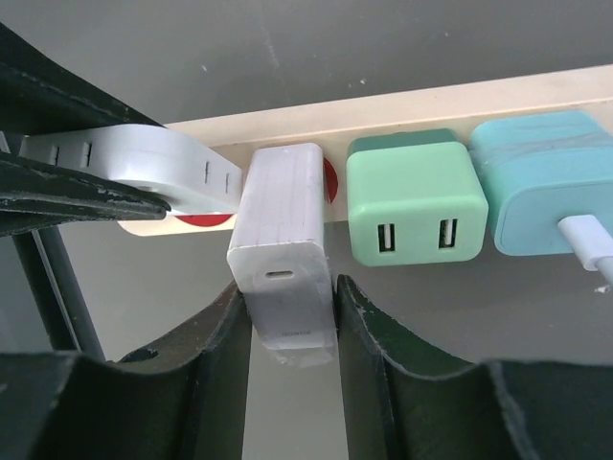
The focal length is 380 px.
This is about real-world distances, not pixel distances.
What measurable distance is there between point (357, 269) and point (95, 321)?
0.616ft

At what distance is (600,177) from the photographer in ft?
0.332

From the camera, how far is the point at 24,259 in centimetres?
26.8

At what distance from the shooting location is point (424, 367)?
66 millimetres

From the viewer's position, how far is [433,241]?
0.115 metres

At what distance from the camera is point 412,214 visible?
0.110 metres

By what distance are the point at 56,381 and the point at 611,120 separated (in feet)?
0.551

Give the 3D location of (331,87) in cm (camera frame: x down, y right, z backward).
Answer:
(-7.7, 1.4, -19.9)

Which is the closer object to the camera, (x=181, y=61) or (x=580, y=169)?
(x=580, y=169)

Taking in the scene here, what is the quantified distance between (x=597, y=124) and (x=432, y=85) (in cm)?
8.4

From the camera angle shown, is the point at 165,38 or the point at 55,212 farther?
the point at 165,38

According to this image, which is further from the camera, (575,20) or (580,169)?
(575,20)

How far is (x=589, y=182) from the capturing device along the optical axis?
0.332ft

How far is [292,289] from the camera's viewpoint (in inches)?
4.68

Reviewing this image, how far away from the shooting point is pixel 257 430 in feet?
0.776

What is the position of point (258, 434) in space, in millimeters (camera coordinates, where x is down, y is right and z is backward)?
(128, -31, -237)

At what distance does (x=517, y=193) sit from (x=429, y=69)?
10.7cm

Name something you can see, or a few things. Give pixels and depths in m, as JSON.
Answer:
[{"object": "white USB-C charger", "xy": [283, 230], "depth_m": 0.112}, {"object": "strip", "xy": [431, 105], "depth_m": 0.139}]
